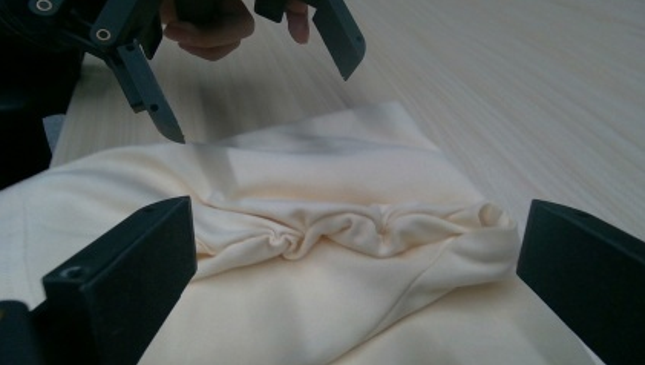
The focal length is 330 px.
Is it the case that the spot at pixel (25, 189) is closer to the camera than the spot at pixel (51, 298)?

no

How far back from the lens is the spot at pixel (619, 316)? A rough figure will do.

65 mm

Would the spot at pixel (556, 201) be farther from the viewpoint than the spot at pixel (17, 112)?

no

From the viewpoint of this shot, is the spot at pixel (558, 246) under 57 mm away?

no

